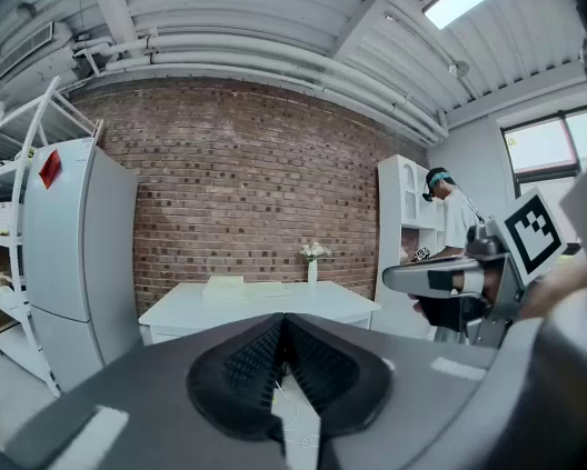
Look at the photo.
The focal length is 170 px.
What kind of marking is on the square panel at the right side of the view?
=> It has a black and white blocky pattern, like a printed fiducial marker.
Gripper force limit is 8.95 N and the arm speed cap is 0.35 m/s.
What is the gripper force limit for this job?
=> 8.95 N
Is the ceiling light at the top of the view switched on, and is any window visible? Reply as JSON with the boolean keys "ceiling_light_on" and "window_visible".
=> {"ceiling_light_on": true, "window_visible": true}
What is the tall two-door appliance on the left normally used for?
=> Keeping food cold
What's the as-the-crow-flies distance from the brick wall at column 247, row 176 to the spot at column 357, row 166? A rough figure will do. Answer in a sentence.
=> The brick wall at column 247, row 176 and the spot at column 357, row 166 sit about 1.1 m from each other.
